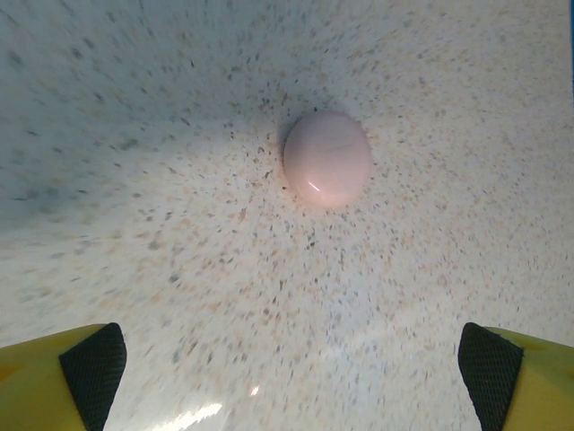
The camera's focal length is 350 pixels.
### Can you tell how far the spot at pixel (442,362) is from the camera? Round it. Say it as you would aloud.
Twenty-five centimetres

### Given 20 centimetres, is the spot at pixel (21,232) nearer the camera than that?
Yes

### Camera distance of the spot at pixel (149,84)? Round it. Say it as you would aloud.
Fifteen centimetres

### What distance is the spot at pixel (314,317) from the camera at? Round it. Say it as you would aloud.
Nineteen centimetres

